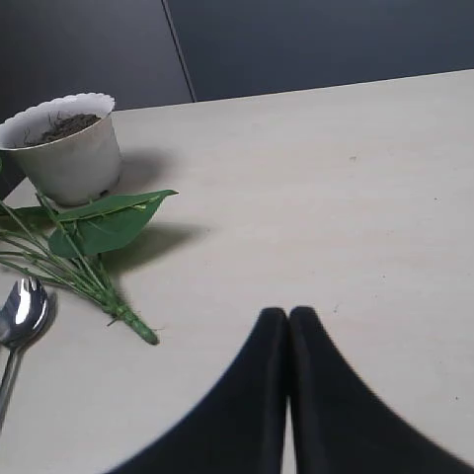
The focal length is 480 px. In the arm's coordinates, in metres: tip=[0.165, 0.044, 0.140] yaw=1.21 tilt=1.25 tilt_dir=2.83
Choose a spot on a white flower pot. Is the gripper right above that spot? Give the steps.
White flower pot: pixel (62, 148)
Spot straight below the gripper: below the picture
Offset right in the picture: about -0.232 m
Offset up in the picture: about 0.331 m
Picture right, in the arm's axes = (cos(yaw), sin(yaw)) = (cos(1.21), sin(1.21)) = (0.353, 0.936)
Picture up, in the arm's axes = (-sin(yaw), cos(yaw)) = (-0.936, 0.353)
Move = offset right * picture right + offset up * picture up = -0.232 * (0.353, 0.936) + 0.331 * (-0.936, 0.353) = (-0.392, -0.100) m
Goal = tip + move = (0.165, 0.044) + (-0.392, -0.100) = (-0.227, -0.056) m
Length of the move = sqrt((-0.392)^2 + (-0.100)^2) = 0.405 m
Lined up (within 0.02 m)? 0.405 >= 0.02, so no
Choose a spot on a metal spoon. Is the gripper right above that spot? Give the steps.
Metal spoon: pixel (12, 341)
Spot straight below the gripper: below the picture
Offset right in the picture: about -0.227 m
Offset up in the picture: about 0.148 m
Picture right, in the arm's axes = (cos(yaw), sin(yaw)) = (cos(1.21), sin(1.21)) = (0.353, 0.936)
Picture up, in the arm's axes = (-sin(yaw), cos(yaw)) = (-0.936, 0.353)
Move = offset right * picture right + offset up * picture up = -0.227 * (0.353, 0.936) + 0.148 * (-0.936, 0.353) = (-0.219, -0.160) m
Goal = tip + move = (0.165, 0.044) + (-0.219, -0.160) = (-0.054, -0.116) m
Length of the move = sqrt((-0.219)^2 + (-0.160)^2) = 0.271 m
Lined up (within 0.02 m)? 0.271 >= 0.02, so no
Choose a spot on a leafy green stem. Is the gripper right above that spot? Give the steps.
Leafy green stem: pixel (91, 248)
Spot straight below the gripper: below the picture
Offset right in the picture: about -0.183 m
Offset up in the picture: about 0.222 m
Picture right, in the arm's axes = (cos(yaw), sin(yaw)) = (cos(1.21), sin(1.21)) = (0.353, 0.936)
Picture up, in the arm's axes = (-sin(yaw), cos(yaw)) = (-0.936, 0.353)
Move = offset right * picture right + offset up * picture up = -0.183 * (0.353, 0.936) + 0.222 * (-0.936, 0.353) = (-0.272, -0.093) m
Goal = tip + move = (0.165, 0.044) + (-0.272, -0.093) = (-0.107, -0.049) m
Length of the move = sqrt((-0.272)^2 + (-0.093)^2) = 0.287 m
Lined up (within 0.02 m)? 0.287 >= 0.02, so no
